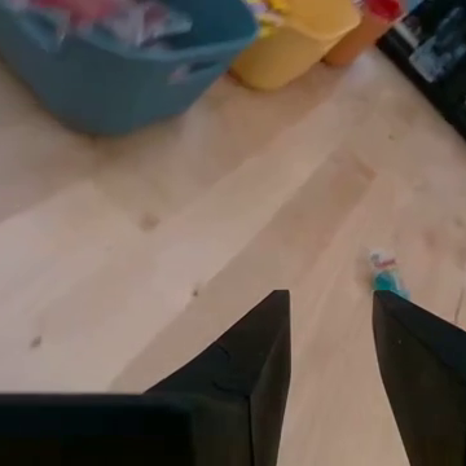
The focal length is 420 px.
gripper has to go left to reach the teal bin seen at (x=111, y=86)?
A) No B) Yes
B
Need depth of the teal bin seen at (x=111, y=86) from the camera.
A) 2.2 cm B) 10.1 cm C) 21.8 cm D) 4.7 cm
C
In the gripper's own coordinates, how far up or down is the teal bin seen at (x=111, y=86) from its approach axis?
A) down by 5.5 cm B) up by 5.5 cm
B
